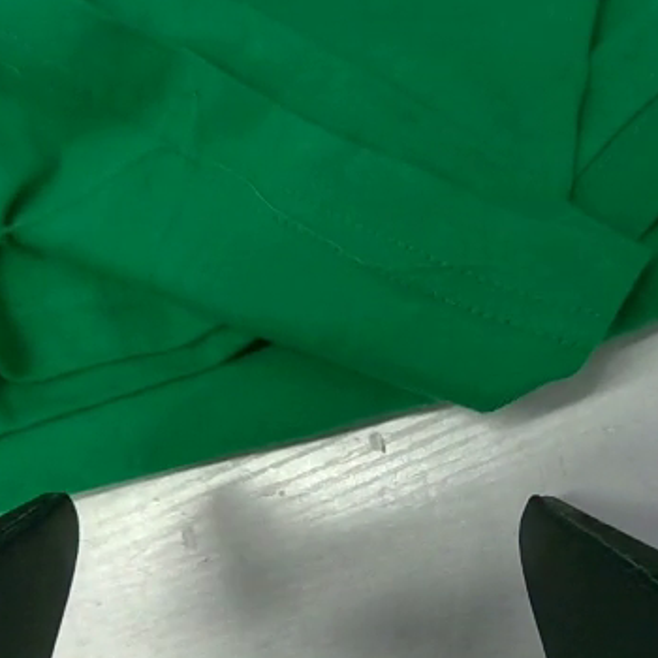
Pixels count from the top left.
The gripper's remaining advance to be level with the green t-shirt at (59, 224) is 7.0 centimeters.
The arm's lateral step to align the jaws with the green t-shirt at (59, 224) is 5.6 centimeters left.
